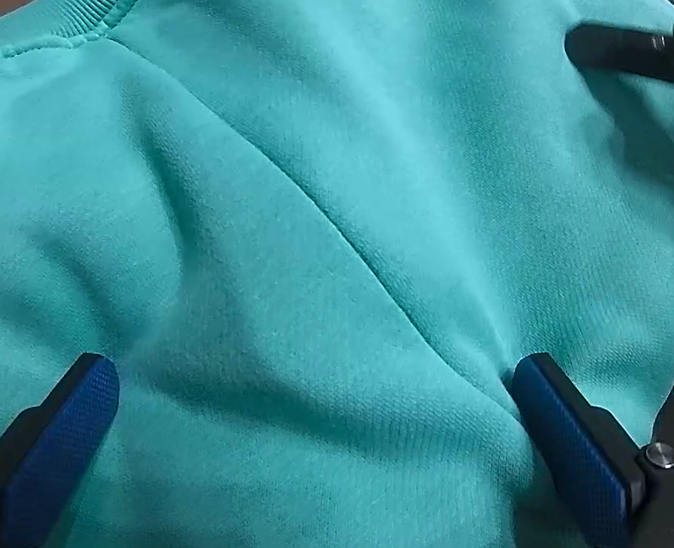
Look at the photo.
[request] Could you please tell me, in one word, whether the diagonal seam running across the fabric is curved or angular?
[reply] Curved
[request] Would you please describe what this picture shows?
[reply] A teal sweatshirt with a ribbed neckline and a diagonal seam fills the view, with black and blue gripper fingers at the lower edges and another dark object at the upper right.
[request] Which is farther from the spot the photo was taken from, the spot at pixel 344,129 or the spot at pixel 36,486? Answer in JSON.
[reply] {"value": "spot at pixel 344,129"}
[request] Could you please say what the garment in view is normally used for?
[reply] Wearing to keep warm
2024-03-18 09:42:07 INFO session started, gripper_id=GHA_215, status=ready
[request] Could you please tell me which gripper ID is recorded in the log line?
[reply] The gripper ID is GHA_215.
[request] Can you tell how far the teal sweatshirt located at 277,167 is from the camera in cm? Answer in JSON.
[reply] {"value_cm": 11.9}
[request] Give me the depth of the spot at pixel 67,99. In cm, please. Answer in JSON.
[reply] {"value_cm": 13.4}
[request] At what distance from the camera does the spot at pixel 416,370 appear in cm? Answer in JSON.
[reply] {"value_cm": 10.3}
